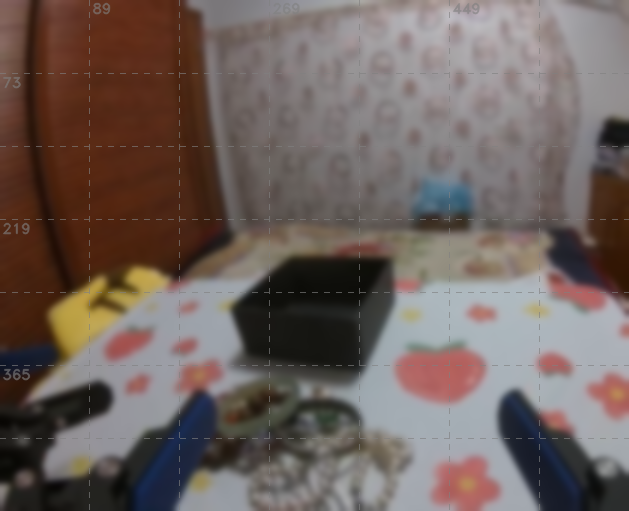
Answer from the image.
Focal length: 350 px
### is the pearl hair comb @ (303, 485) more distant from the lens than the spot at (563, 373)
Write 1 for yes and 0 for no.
0

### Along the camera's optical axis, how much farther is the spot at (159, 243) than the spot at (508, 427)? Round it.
Something like 44 inches.

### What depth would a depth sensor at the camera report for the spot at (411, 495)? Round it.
The depth is 7 inches.

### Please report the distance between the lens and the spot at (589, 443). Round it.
Looks like 6 inches.

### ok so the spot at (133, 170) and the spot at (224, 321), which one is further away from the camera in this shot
The spot at (133, 170) is farther.

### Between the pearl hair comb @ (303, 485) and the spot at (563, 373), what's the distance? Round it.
9 inches

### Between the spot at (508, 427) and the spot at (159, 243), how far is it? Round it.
Looks like 51 inches.

